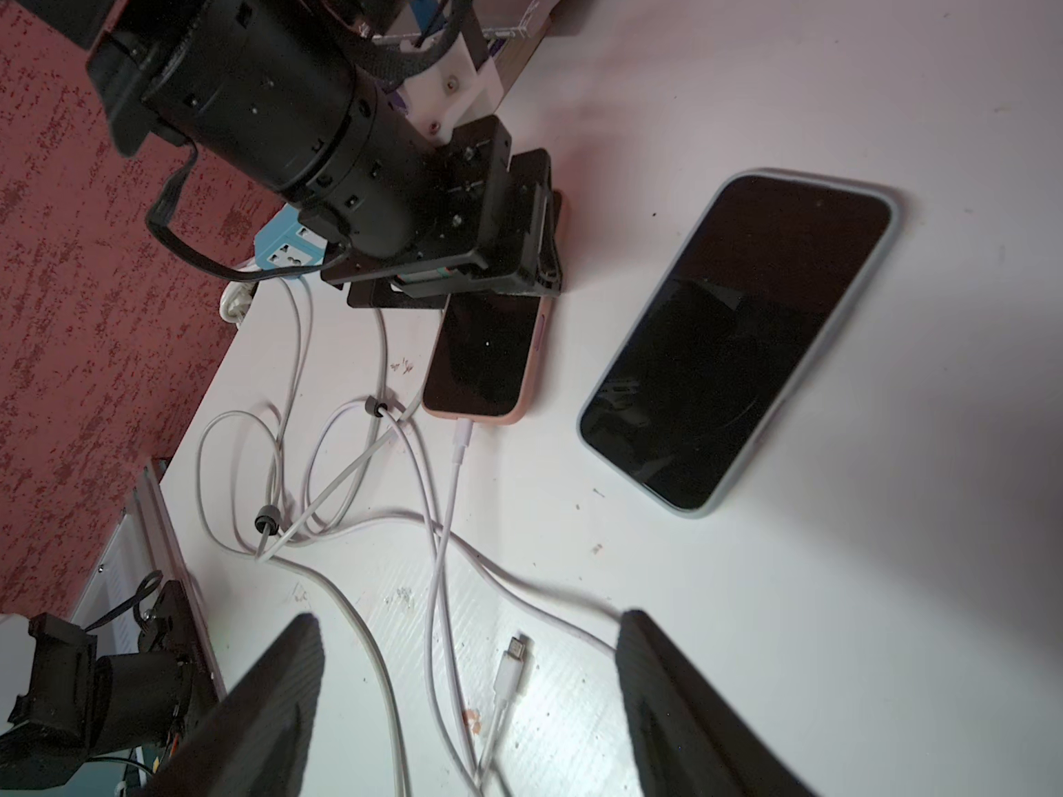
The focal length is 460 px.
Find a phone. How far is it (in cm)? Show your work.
Location: (785, 247)
Edges: (663, 279), (806, 367)
Size in the image = sqrt((806 - 663)^2 + (367 - 279)^2) = 168 px
True size: about 7.4 cm
Depth = focal length * true size / size in the image = 460 * 7.4 / 168 = 20.3 cm
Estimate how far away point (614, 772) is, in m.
0.20
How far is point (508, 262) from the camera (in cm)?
20.6
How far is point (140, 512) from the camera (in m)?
0.59
